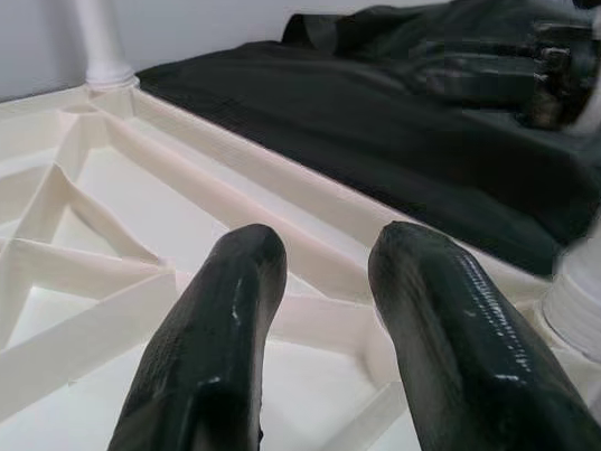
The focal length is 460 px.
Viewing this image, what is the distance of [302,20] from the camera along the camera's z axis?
0.697m

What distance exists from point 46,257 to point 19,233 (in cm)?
2.9

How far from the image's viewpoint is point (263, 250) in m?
0.086

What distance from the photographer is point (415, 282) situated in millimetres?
75

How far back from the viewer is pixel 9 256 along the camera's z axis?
211 mm

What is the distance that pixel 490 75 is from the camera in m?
0.243

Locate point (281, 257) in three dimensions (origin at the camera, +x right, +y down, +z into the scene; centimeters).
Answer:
(-0.4, 0.7, 9.4)

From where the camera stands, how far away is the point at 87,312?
6.85 inches

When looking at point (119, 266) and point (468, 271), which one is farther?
point (119, 266)

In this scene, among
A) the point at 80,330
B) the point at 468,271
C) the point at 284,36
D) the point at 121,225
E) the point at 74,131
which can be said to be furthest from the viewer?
the point at 284,36

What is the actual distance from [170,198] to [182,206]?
0.57 inches

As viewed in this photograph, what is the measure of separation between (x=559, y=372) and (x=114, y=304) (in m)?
0.163

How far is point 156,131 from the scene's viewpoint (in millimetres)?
372

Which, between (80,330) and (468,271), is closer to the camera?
(468,271)

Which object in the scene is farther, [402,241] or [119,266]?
[119,266]

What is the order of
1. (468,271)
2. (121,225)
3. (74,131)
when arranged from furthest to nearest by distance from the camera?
1. (74,131)
2. (121,225)
3. (468,271)

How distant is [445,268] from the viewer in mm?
72

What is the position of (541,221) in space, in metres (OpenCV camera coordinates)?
(0.146, -0.003, 0.279)

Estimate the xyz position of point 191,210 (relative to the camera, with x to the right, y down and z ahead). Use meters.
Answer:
(-0.068, -0.009, 0.283)

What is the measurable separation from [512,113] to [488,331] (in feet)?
0.764

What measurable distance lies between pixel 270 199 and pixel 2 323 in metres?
0.152

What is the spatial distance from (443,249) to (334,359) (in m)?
0.120

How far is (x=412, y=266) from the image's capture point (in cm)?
7.8
